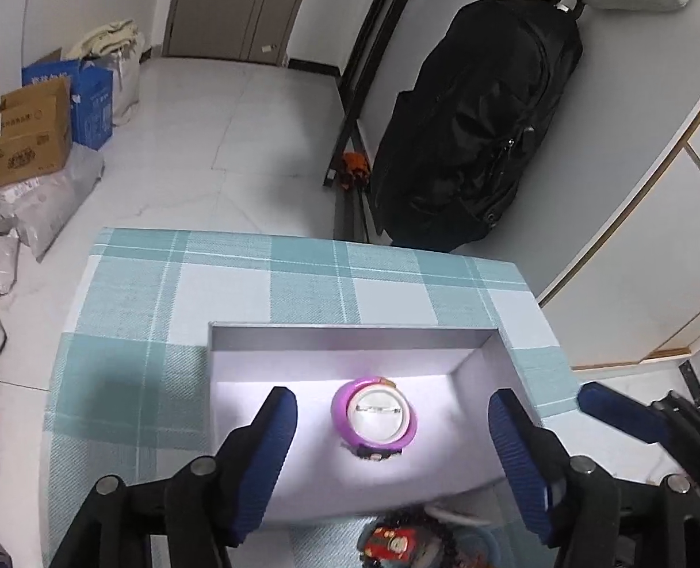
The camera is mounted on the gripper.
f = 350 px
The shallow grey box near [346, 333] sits 0.19m from the camera.
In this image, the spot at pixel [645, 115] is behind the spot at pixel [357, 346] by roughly 0.07m.
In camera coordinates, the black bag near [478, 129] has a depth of 0.41m.
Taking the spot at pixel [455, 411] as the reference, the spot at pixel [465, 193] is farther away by 0.23m.
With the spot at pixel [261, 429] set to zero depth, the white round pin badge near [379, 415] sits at 0.12m.
